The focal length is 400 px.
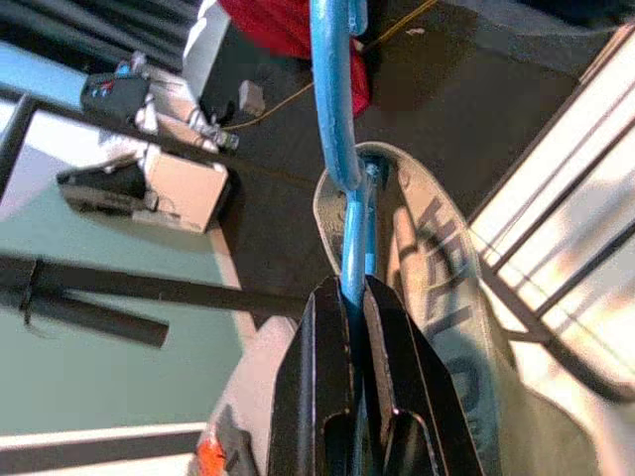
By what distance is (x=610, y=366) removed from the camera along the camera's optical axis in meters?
0.630

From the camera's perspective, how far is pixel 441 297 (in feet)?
0.415

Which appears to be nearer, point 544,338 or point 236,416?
point 544,338

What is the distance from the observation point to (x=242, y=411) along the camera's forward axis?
874mm

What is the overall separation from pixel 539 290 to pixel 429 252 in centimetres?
71.2

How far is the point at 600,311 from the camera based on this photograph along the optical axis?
0.655 m

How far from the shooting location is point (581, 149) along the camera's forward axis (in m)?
0.712

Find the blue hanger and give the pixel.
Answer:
[334, 109]

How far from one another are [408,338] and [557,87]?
877 millimetres

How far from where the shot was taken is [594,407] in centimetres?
63.8

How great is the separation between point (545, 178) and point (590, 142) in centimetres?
9.3

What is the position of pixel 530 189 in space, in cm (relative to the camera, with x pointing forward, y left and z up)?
(77.8, -41.7, 7.2)

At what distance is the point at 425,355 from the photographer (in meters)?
0.075

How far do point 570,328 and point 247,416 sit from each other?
2.174 ft

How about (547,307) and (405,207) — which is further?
(547,307)

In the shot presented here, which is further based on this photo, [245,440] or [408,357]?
[245,440]

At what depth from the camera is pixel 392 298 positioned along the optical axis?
0.288 ft

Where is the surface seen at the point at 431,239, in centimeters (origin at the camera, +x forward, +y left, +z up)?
(13.3, -3.8, -0.4)
